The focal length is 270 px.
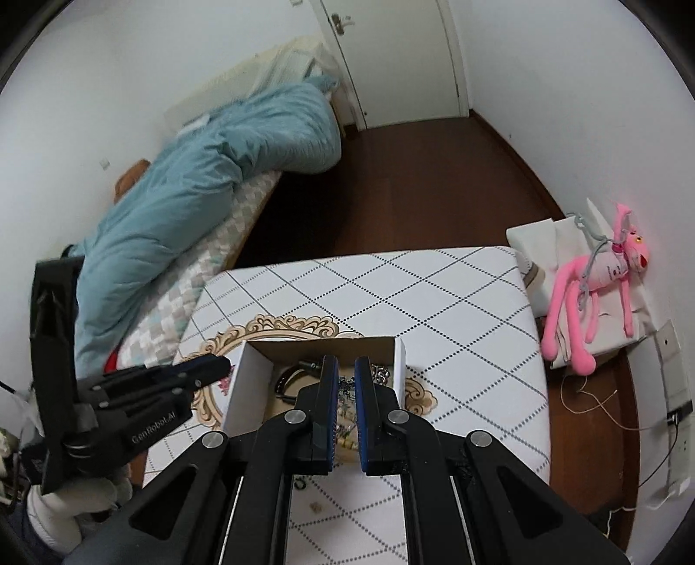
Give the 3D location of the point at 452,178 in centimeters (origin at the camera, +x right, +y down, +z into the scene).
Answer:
(53.9, -59.0, 118.8)

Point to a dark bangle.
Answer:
[285, 382]

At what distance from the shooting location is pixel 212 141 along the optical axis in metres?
0.573

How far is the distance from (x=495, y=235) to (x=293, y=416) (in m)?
1.071

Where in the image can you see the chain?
[345,391]

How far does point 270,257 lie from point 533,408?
117.3 centimetres

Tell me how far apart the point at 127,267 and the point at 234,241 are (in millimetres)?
286

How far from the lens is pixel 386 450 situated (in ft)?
0.214

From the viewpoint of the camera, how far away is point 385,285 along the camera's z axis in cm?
37.1

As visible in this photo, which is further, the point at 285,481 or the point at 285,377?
the point at 285,377

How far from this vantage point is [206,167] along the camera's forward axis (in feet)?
1.763

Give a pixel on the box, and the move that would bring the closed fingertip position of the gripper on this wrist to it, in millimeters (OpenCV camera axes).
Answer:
[243,382], offset (-117, 63, 151)

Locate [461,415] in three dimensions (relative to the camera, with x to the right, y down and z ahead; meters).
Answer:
(0.122, 0.126, 0.243)

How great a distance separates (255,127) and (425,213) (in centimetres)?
76.2

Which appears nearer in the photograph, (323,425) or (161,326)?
(323,425)

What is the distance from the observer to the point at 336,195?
135.7cm

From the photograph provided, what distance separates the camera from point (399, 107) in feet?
5.519

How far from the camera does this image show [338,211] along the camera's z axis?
4.141 feet

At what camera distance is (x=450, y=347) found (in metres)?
0.291

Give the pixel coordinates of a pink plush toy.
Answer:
(599,282)

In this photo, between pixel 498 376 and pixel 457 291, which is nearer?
pixel 498 376
